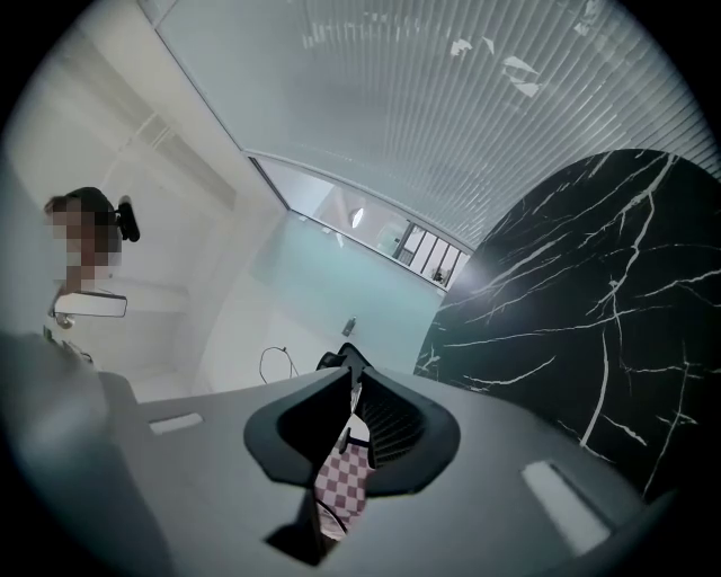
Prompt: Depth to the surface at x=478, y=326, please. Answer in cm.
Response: 36.8cm

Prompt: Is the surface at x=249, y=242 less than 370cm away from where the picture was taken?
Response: yes

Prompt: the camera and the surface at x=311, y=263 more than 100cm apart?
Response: yes

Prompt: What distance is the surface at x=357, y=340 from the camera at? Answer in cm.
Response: 169.1cm

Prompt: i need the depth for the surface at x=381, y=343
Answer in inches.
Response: 66.2in

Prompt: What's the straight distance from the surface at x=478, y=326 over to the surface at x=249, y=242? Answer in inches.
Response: 96.0in

